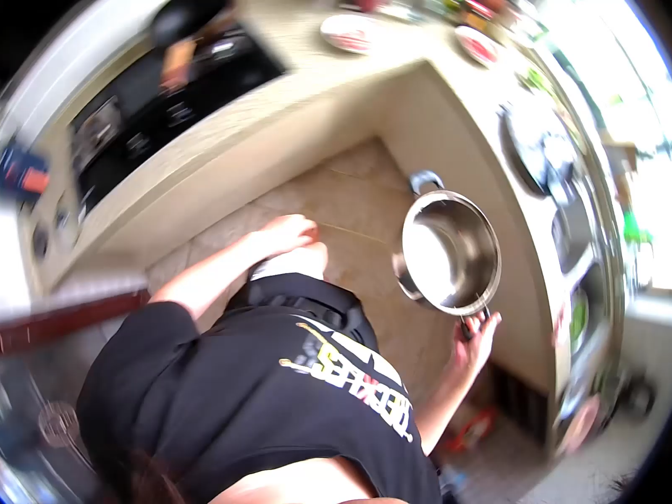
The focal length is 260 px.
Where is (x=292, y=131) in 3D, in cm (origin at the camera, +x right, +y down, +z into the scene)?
(-13.3, -38.5, 75.6)

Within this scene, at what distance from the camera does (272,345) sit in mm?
208

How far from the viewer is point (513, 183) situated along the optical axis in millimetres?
594

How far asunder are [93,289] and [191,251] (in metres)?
0.659

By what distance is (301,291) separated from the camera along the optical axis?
42.4 cm

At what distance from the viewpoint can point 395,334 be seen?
51.59 inches

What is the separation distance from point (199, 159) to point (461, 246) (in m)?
0.639

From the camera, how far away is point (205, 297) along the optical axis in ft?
1.181

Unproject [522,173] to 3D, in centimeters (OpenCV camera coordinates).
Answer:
(54.9, -21.9, 58.5)

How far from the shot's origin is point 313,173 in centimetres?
131.7

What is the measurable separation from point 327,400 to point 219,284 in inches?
10.34

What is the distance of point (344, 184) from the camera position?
53.27 inches

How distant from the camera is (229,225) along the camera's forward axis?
1.356 meters

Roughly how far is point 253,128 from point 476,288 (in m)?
0.629

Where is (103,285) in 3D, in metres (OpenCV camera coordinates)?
(-1.096, 0.173, 0.855)

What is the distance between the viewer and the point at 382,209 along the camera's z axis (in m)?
1.424
